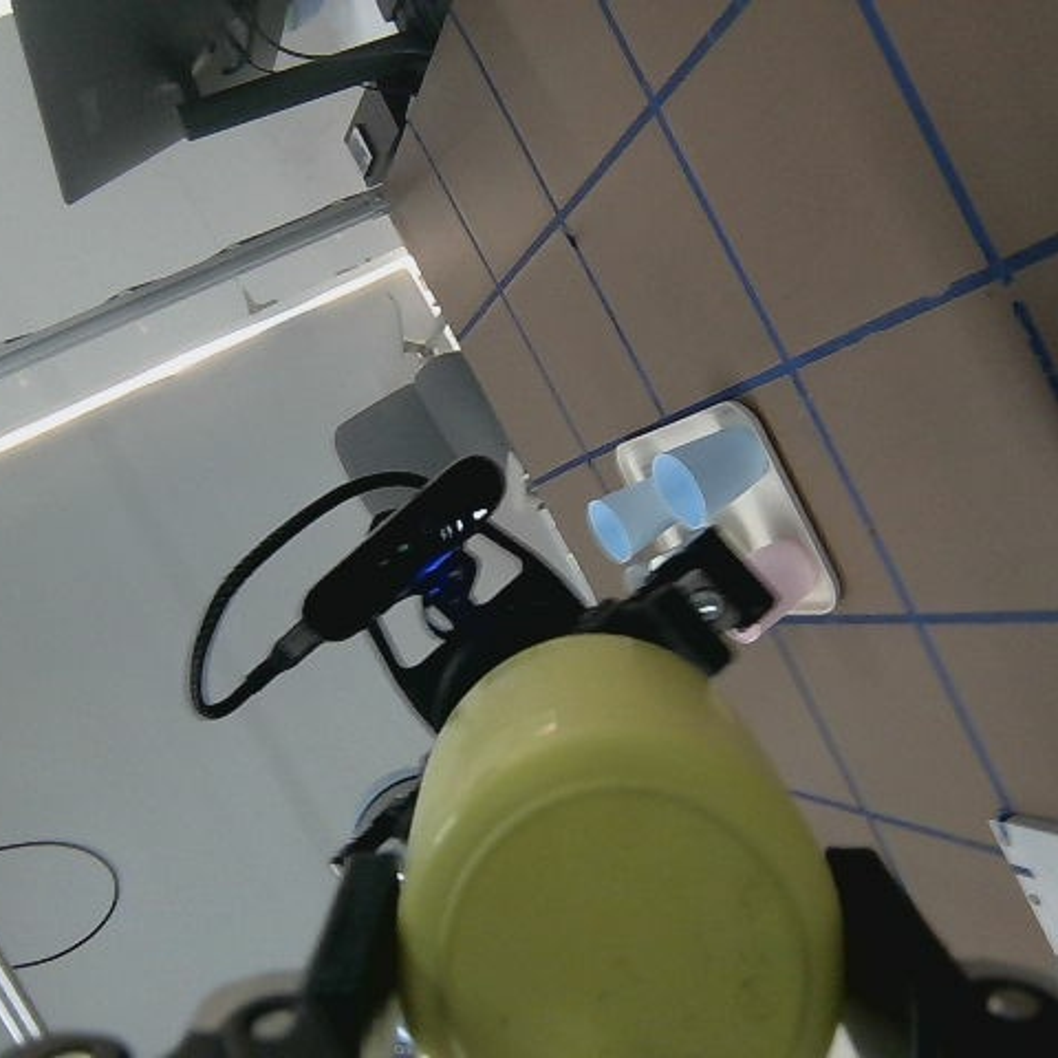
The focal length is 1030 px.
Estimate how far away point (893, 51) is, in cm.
60.6
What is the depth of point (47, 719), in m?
2.366
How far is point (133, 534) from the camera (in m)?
2.440
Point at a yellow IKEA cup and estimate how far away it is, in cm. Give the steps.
Location: (622, 891)
Endpoints: (408, 846), (816, 846)
Size in the image = 816 − 408 = 408 px
Real size ≈ 5.6 cm
Depth = focal length × real size / size in the image = 1030 × 5.6 / 408 = 14.1 cm
